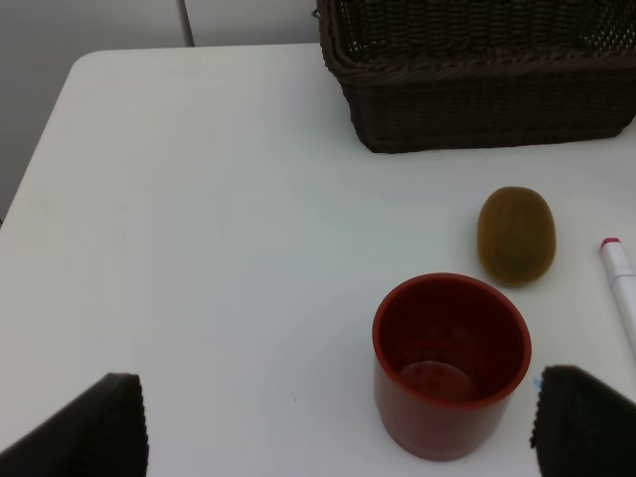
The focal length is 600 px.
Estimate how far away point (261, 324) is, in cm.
44.0
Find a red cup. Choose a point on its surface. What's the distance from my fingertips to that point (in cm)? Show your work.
Where the fingertips would meet: pixel (340, 389), depth ≈ 12.4 cm
Red cup: pixel (452, 368), depth ≈ 39.9 cm
Forward = object depth - fingertip depth = 39.9 - 12.4 = 27.5 cm
Right of the fingertips ≈ 8.2 cm
Down from the fingertips ≈ 5.3 cm
Total distance = √(forward² + right² + down²) = √(27.5² + 8.2² + 5.3²) = 29.2 cm
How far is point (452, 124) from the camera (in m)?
0.518
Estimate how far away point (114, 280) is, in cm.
46.9
